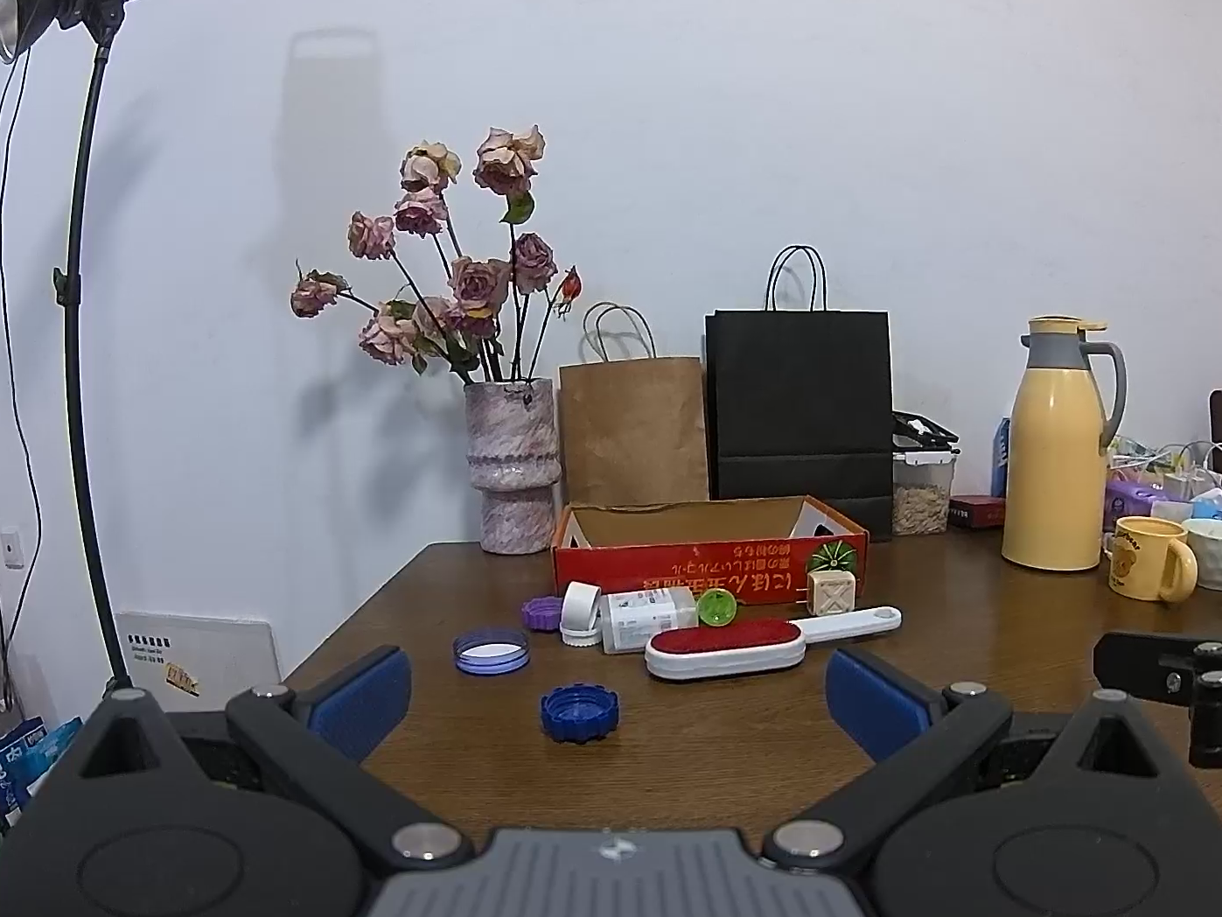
[request] After img = np.fliplr(img), which side of the dark blue cap at (577,713) is the beige cube at (830,586) on, left or right? Format: JSON
[reply] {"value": "left"}
[request] Which side of the image centre is crowded by the black bag at (796,385), left or right? Format: JSON
[reply] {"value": "right"}
